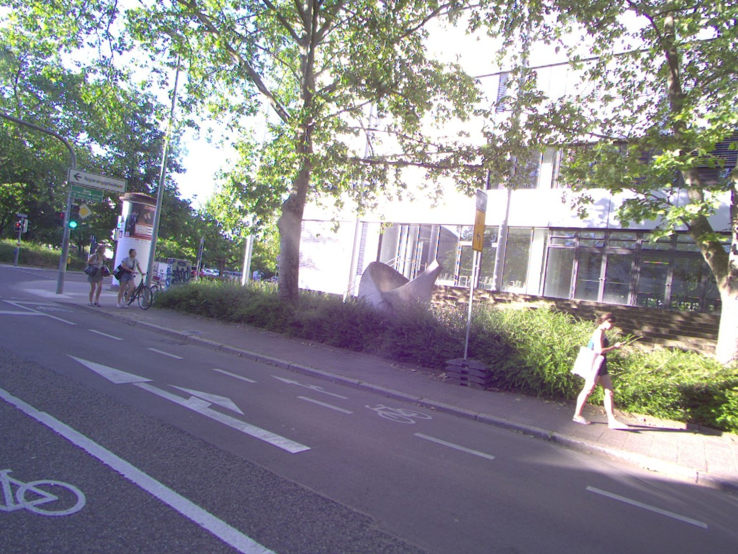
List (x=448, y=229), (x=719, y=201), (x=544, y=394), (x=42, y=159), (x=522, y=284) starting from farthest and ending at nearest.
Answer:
(x=42, y=159), (x=448, y=229), (x=522, y=284), (x=544, y=394), (x=719, y=201)

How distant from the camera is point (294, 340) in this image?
1148 centimetres

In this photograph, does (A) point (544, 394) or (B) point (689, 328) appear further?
(B) point (689, 328)

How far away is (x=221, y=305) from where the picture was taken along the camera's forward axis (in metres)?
13.4

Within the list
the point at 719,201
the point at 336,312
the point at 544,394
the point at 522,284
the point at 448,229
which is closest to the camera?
the point at 719,201

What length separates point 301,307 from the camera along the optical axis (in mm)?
11951

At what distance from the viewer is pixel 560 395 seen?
7687 millimetres

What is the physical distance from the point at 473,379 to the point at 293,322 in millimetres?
5169

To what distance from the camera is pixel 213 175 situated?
17549 millimetres

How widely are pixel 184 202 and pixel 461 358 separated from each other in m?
38.6

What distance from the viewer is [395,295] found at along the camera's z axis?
11.0 metres

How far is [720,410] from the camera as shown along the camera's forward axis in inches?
252

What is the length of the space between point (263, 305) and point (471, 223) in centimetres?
1357

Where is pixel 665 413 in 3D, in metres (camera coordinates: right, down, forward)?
(4.63, 2.05, 6.78)

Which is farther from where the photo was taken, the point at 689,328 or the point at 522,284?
the point at 522,284

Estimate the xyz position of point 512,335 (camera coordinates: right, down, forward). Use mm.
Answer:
(2792, 1096, 8669)

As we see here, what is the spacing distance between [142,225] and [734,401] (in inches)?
832

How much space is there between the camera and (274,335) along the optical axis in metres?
11.9

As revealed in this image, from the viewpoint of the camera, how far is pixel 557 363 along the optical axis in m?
7.72

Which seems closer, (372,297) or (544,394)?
(544,394)

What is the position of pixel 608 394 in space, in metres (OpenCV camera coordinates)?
(3.50, 1.65, 6.40)

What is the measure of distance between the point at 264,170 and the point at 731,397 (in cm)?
1341

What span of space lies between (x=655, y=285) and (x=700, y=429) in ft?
159
